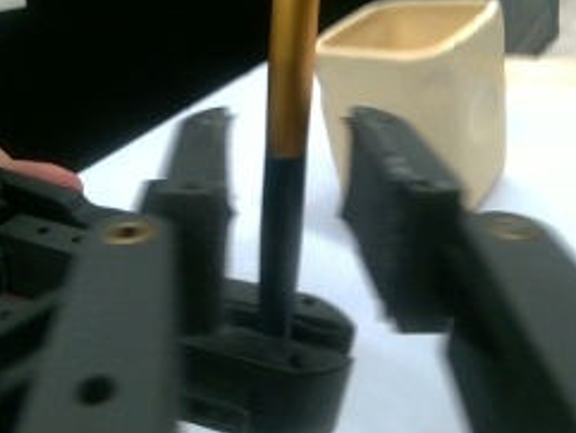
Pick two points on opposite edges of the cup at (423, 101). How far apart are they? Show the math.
True size ~ 9.6 cm
Endpoints: (324, 104), (503, 99)
Size in the image = sqrt((503 - 324)**2 + (104 - 99)**2) = 179 px
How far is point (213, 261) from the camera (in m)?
0.09
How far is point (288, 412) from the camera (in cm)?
10.3
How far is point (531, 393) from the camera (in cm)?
5.2
